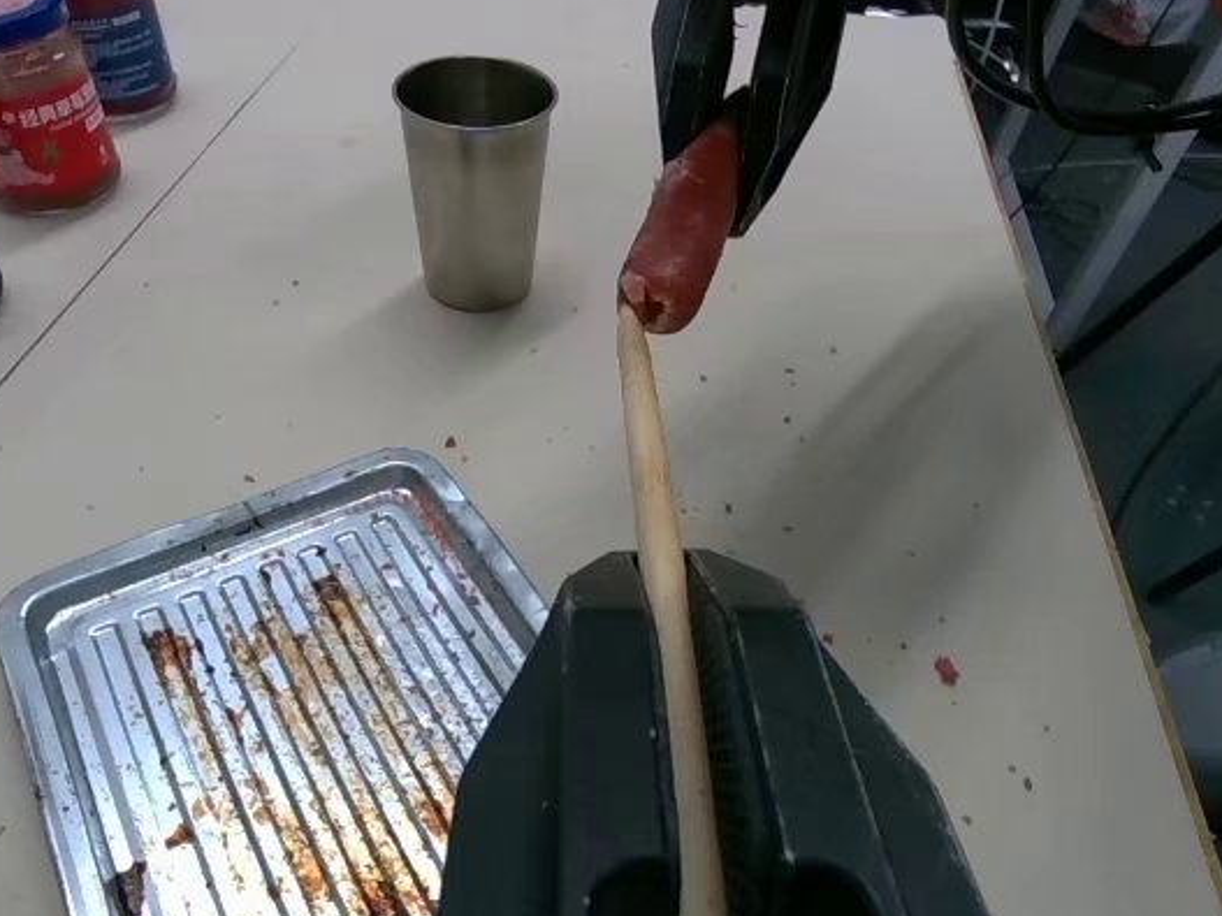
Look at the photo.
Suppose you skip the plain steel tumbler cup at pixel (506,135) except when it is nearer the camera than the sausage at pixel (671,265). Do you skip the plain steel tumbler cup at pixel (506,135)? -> Yes.
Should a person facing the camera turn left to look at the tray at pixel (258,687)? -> No.
